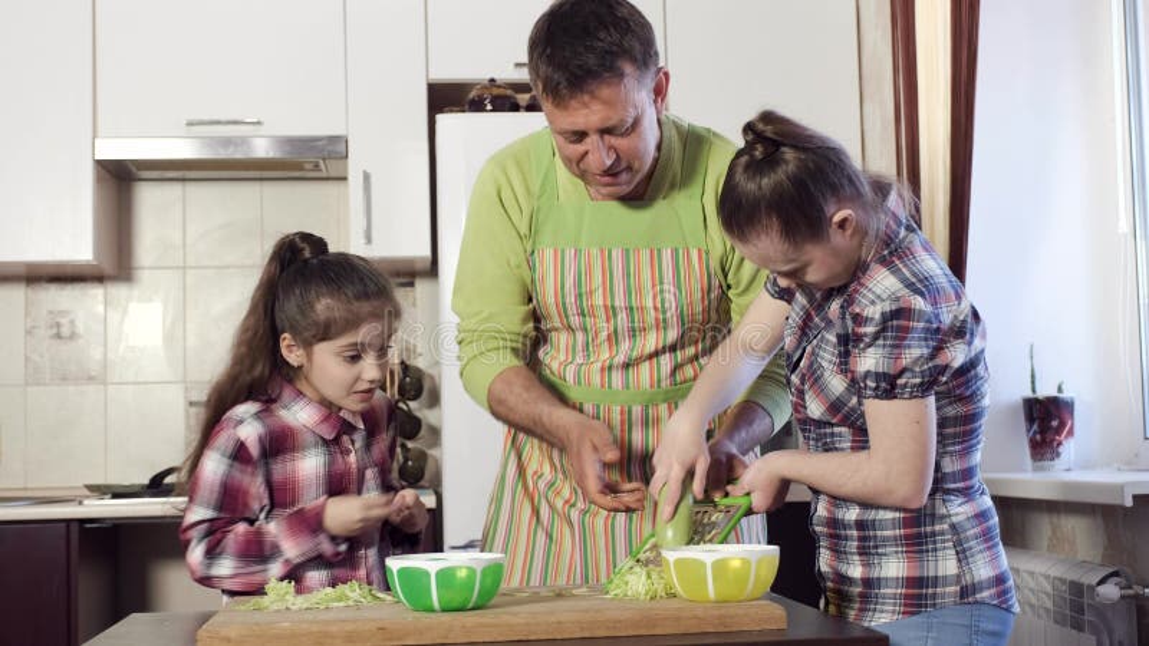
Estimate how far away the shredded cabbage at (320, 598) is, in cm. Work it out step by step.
Endpoints: (226, 599), (395, 599)
Actual size ≈ 15.4 cm
Size in pixels = 395 - 226 = 169 px
Focal length ≈ 1300 px
Depth = focal length × actual size / size in pixels = 1300 × 15.4 / 169 = 118.5 cm
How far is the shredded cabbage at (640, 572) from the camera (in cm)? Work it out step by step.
Endpoints: (604, 590), (674, 590)
Actual size ≈ 6.3 cm
Size in pixels = 674 - 604 = 70 px
Depth = focal length × actual size / size in pixels = 1300 × 6.3 / 70 = 117.0 cm
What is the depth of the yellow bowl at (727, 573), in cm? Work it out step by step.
Endpoints: (663, 567), (779, 567)
Actual size ≈ 10.1 cm
Size in pixels = 779 - 663 = 116 px
Depth = focal length × actual size / size in pixels = 1300 × 10.1 / 116 = 113.2 cm
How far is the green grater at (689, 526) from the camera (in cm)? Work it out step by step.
Endpoints: (627, 561), (749, 496)
Actual size ≈ 14.2 cm
Size in pixels = √((749 - 627)² + (561 - 496)²) = 138 px
Depth = focal length × actual size / size in pixels = 1300 × 14.2 / 138 = 133.8 cm
